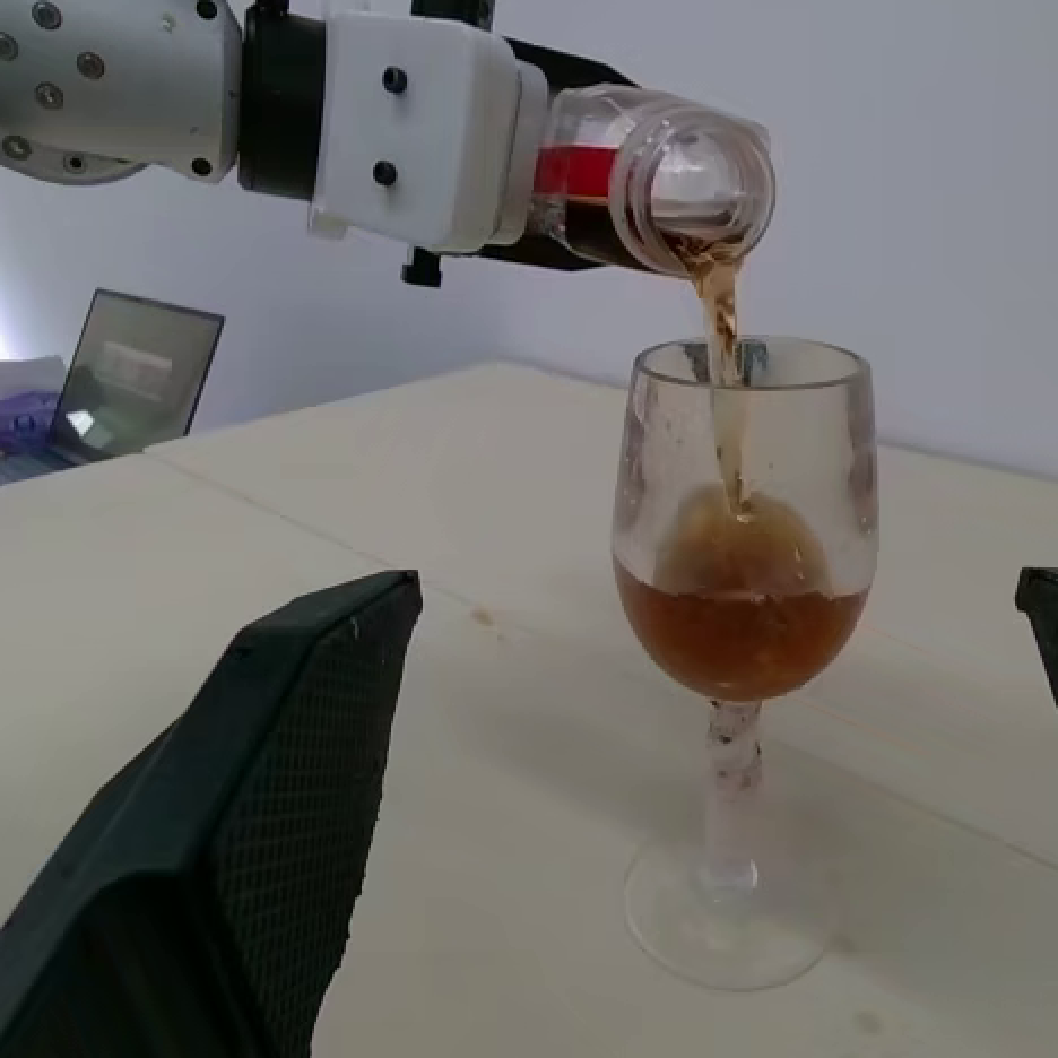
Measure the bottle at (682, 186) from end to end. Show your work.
Physical span ≈ 5.8 cm
Opposite edges: (540, 160), (771, 203)
Span in the image = sqrt((771 - 540)^2 + (203 - 160)^2) = 235 px
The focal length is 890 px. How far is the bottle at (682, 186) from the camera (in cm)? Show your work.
Distance = focal length * physical span / span in the image = 890 * 5.8 / 235 = 22.0 cm
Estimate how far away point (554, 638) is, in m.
0.451
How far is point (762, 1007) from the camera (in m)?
0.259
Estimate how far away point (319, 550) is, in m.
0.548
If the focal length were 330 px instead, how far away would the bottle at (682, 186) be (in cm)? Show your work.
Distance = focal length * physical span / span in the image = 330 * 5.8 / 235 = 8.1 cm
